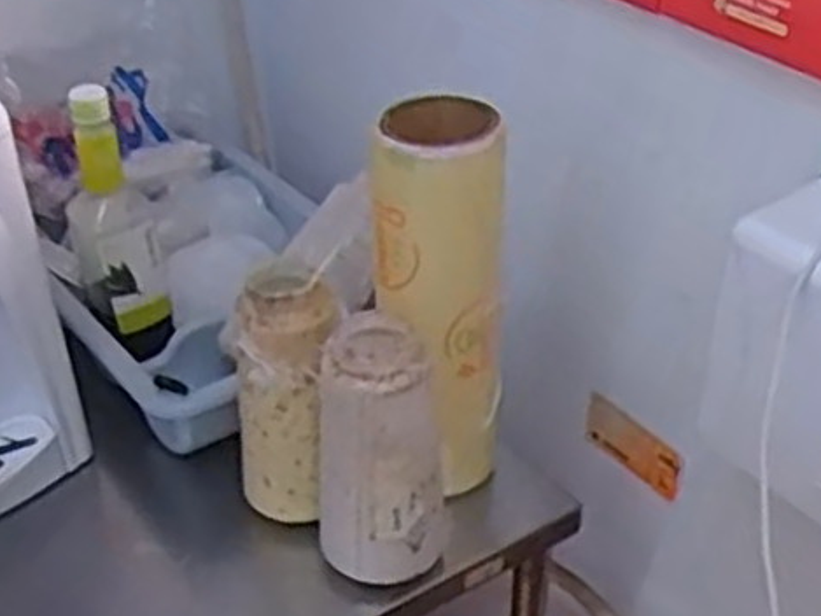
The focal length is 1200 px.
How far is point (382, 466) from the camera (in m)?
0.831
